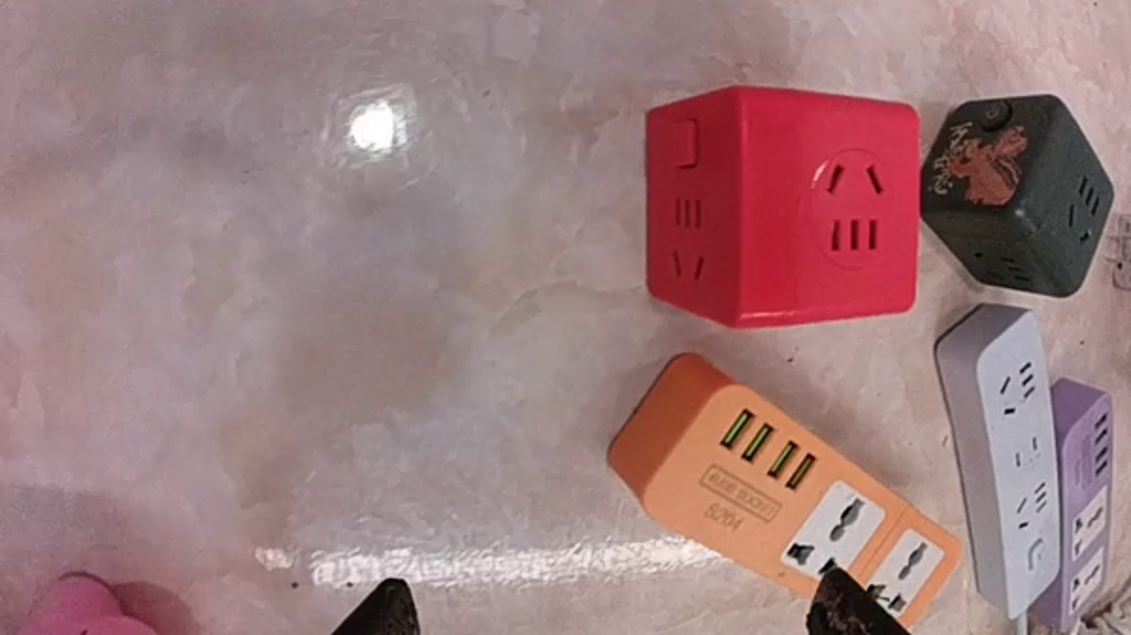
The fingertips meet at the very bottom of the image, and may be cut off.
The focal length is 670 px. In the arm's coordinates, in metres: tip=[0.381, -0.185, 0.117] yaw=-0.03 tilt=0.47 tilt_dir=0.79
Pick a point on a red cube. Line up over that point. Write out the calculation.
Red cube: pixel (781, 204)
Going straight down, the gripper lands at: (490, 408)
Error right in the image ≈ 0.062 m
Error up in the image ≈ 0.061 m
Image right, in the arm's axes = (cos(yaw), sin(yaw)) = (cos(-0.03), sin(-0.03)) = (1.000, -0.030)
Image up, in the arm's axes = (-sin(yaw), cos(yaw)) = (0.030, 1.000)
Move = error right * image right + error up * image up = 0.062 * (1.000, -0.030) + 0.061 * (0.030, 1.000) = (0.064, 0.059) m
Goal = tip + move = (0.381, -0.185) + (0.064, 0.059) = (0.445, -0.126) m
Length of the move = sqrt(0.064^2 + 0.059^2) = 0.087 m
Lined up to begin with (within 0.02 m)? 0.087 >= 0.02, so no
